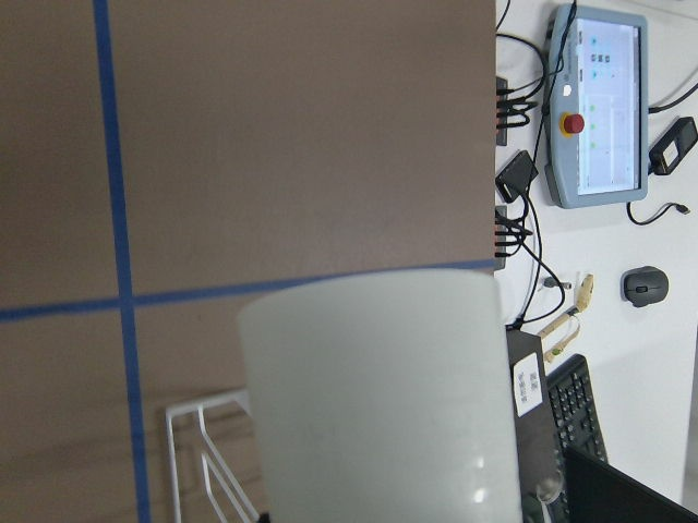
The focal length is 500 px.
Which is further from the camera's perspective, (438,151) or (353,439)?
(438,151)

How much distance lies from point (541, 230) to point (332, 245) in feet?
1.399

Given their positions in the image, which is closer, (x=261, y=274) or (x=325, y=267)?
(x=261, y=274)

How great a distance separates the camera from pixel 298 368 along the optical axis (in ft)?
0.381

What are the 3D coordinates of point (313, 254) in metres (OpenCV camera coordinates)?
(-0.035, -0.005, 0.476)

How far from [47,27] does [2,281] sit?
0.183 metres

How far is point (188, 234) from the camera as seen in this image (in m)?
0.417

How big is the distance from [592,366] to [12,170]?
0.885 m

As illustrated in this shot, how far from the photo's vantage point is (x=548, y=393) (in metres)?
0.731

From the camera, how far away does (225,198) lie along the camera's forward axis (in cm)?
42.9

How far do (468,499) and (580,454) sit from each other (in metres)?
0.618

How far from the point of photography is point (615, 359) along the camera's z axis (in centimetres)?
91.5

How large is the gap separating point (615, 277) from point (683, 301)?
24.2 centimetres

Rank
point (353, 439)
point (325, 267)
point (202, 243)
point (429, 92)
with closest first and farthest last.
point (353, 439) < point (202, 243) < point (325, 267) < point (429, 92)

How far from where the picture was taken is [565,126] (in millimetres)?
730

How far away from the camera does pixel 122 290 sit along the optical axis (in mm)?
397

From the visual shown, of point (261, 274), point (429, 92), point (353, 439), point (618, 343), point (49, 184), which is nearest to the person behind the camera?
point (353, 439)

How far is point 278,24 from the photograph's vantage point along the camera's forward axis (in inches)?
17.15

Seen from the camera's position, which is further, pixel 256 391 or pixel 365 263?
pixel 365 263

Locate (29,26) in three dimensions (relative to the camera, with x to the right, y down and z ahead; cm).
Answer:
(-22.3, -16.2, 34.8)

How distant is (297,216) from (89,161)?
0.173 m

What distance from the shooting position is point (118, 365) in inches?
15.81

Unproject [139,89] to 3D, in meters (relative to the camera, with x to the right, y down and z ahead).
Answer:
(-0.162, -0.131, 0.387)
